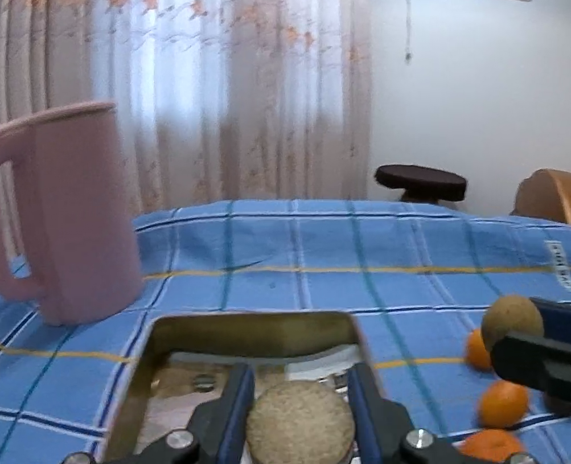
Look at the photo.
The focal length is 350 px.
**Question:** camera to the surface at x=210, y=24 distance pls
(Unit: centimetres) A rough figure will do. Format: JSON
**Answer:** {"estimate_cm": 115}

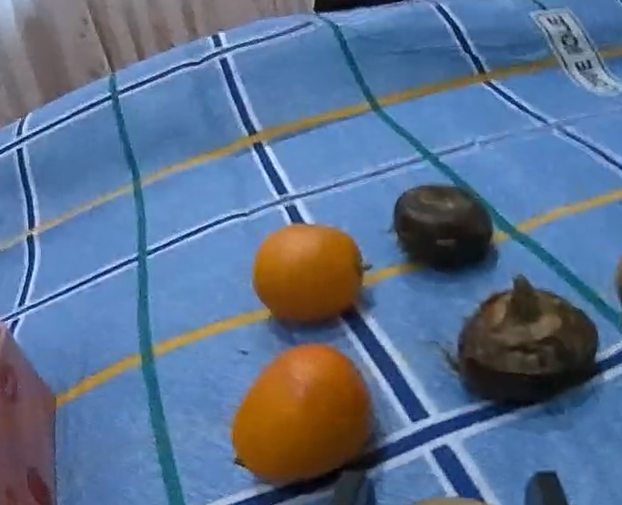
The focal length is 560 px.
**Question:** camera to the surface at x=620, y=94 distance pls
(Unit: centimetres) A rough figure will do. Format: JSON
**Answer:** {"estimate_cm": 32}

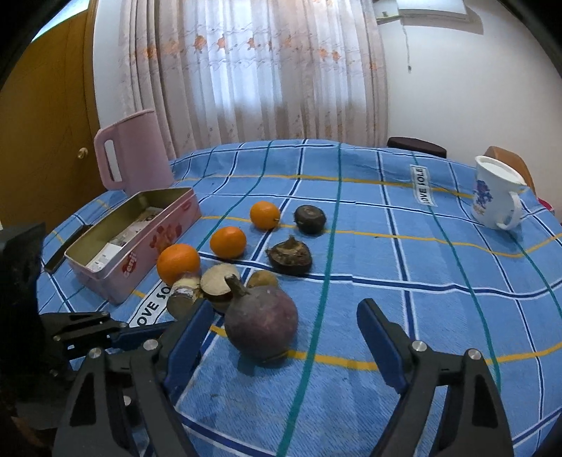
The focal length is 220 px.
**Question:** camera to the surface at x=359, y=382 distance pls
(Unit: centimetres) A rough figure will do. Format: JSON
**Answer:** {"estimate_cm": 11}

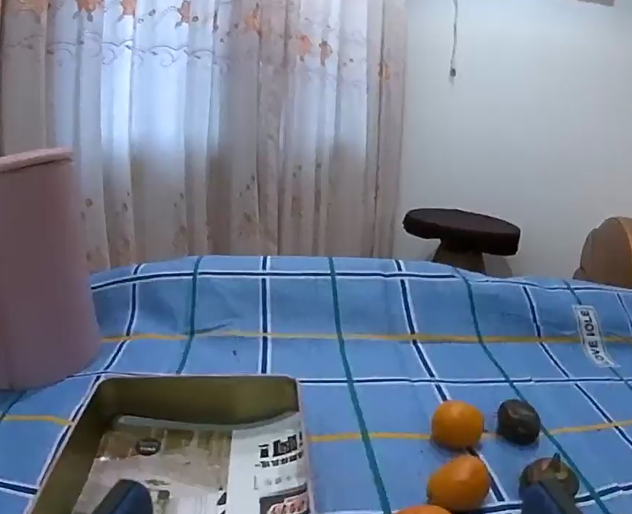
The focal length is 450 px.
**Question:** camera to the surface at x=563, y=90 distance pls
(Unit: centimetres) A rough figure will do. Format: JSON
**Answer:** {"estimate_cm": 218}

